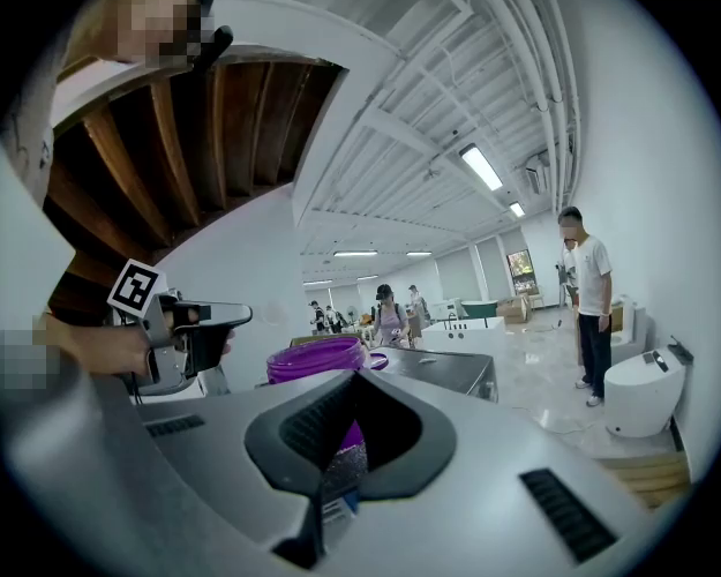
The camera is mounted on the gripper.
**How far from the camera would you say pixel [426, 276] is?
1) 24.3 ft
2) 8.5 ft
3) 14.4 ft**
3)

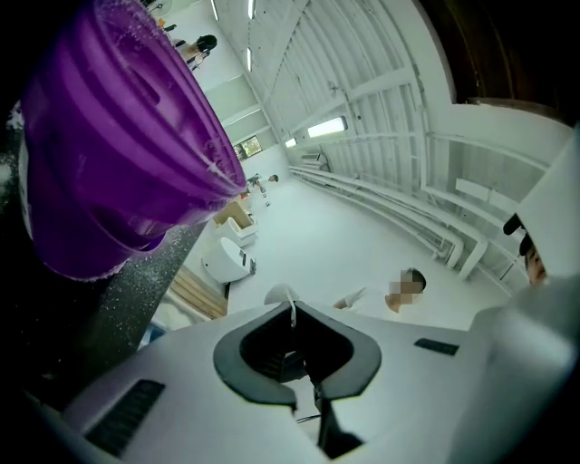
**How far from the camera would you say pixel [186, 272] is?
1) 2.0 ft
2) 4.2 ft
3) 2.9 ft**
2)

